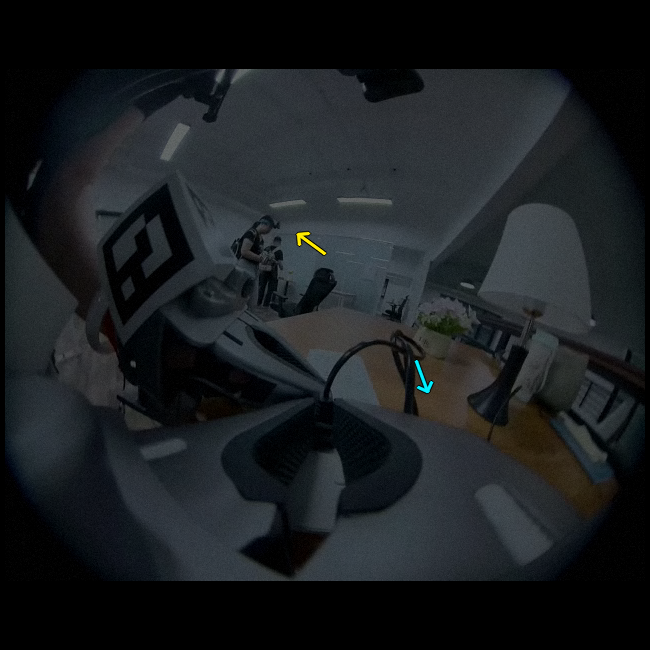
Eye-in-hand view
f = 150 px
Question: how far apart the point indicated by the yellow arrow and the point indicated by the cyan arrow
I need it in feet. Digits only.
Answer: 17.3

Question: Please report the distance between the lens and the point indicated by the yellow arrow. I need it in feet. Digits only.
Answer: 14.4

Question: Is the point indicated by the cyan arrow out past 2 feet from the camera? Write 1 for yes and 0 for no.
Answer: 0

